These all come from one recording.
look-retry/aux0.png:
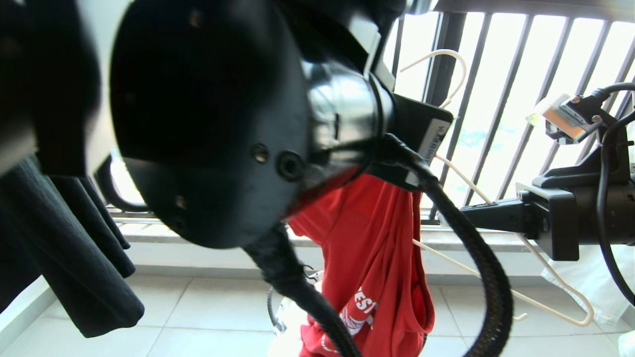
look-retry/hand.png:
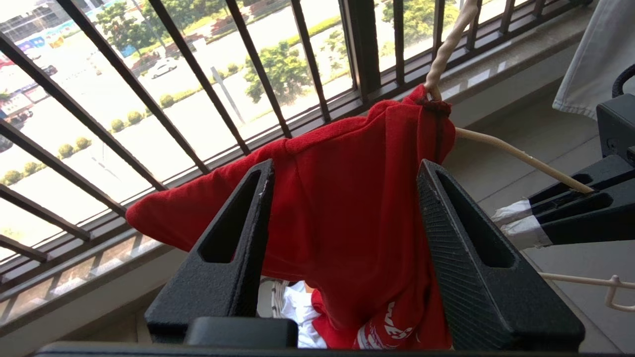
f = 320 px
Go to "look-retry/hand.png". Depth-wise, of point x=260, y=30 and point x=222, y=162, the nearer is point x=260, y=30.
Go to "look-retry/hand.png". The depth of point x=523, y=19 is 1.04 m.
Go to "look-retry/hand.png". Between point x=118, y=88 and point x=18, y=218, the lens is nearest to point x=118, y=88.
